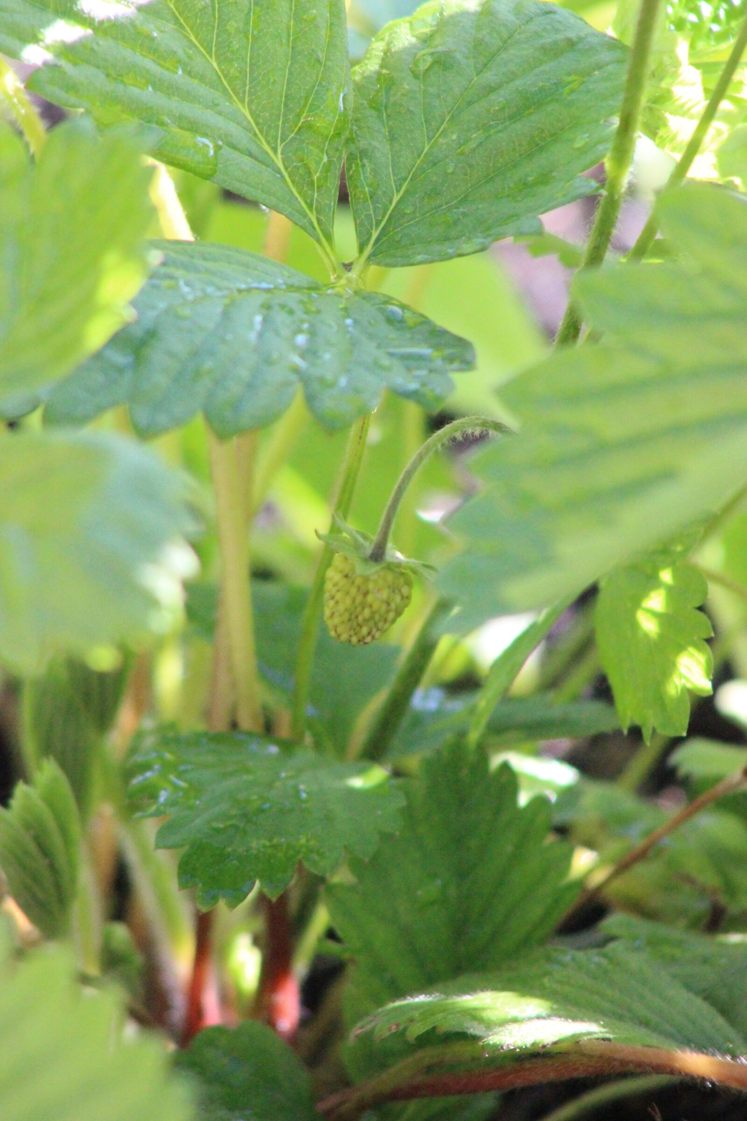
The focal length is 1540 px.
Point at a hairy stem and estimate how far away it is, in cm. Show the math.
Pixel: (318, 580)
Edges: (291, 737), (368, 414)
Apparent size = √((368 − 291)² + (737 − 414)²) = 332 px
Actual size ≈ 4.7 cm
Distance = focal length × actual size / apparent size = 1540 × 4.7 / 332 = 21.8 cm
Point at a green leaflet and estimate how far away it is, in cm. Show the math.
Pixel: (256, 350)
Edges: (57, 387), (467, 343)
Apparent size = √((467 − 57)² + (387 − 343)²) = 412 px
Actual size ≈ 4.9 cm
Distance = focal length × actual size / apparent size = 1540 × 4.9 / 412 = 18.3 cm
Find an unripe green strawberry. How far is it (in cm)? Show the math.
Pixel: (363, 600)
Edges: (325, 618), (411, 578)
Apparent size = √((411 − 325)² + (618 − 578)²) = 95 px
Actual size ≈ 1.3 cm
Distance = focal length × actual size / apparent size = 1540 × 1.3 / 95 = 21.1 cm
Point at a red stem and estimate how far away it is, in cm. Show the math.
Pixel: (279, 972)
Edges: (276, 899), (284, 1038)
Apparent size = √((284 − 276)² + (1038 − 899)²) = 139 px
Actual size ≈ 2.2 cm
Distance = focal length × actual size / apparent size = 1540 × 2.2 / 139 = 24.4 cm
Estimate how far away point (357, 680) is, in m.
0.26
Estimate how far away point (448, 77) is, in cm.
21.0
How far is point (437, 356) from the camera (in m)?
0.18
